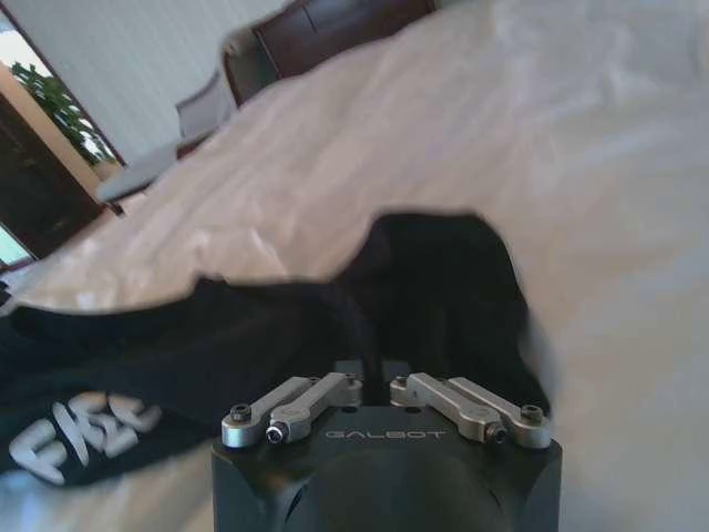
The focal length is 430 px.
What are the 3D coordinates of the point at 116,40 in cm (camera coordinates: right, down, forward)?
(-190.3, -187.1, 351.5)

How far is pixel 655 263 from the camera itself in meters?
0.247

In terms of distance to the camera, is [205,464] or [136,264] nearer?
[205,464]

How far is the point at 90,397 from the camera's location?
32.2 centimetres

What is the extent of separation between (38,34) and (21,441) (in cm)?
454.9

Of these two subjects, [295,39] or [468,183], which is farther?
[295,39]

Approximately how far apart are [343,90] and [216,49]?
294.7 cm

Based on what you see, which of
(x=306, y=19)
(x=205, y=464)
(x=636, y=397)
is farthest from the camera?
(x=306, y=19)

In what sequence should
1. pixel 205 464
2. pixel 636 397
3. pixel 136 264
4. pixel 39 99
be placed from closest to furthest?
pixel 636 397, pixel 205 464, pixel 136 264, pixel 39 99

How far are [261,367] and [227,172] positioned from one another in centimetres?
65.1

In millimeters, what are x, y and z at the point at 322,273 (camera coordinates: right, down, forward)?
(-25, 4, 403)

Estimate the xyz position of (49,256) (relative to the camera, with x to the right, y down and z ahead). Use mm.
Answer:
(-2960, -124, 4242)

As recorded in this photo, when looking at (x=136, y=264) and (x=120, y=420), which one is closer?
(x=120, y=420)

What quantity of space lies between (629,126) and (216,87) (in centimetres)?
366.9

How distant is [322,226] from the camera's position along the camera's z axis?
47.3 centimetres

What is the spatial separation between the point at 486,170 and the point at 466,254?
0.490ft

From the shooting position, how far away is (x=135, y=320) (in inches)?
14.29

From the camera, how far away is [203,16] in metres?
3.284

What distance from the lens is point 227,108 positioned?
3032 mm

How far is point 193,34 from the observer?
3.377 m

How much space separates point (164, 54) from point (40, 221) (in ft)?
7.016

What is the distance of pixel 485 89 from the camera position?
0.588 meters

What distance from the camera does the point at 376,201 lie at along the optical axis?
0.480 metres
